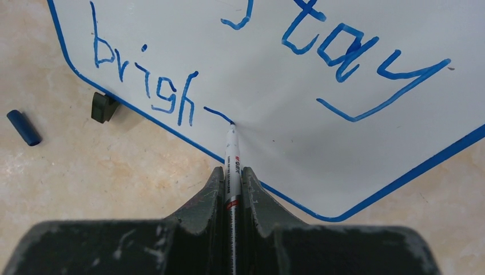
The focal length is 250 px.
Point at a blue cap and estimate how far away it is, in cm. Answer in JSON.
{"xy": [23, 127], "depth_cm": 26.3}
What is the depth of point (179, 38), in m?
0.166
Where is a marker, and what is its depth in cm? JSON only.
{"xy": [232, 152], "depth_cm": 16.0}
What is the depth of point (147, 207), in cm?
26.1
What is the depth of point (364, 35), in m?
0.120
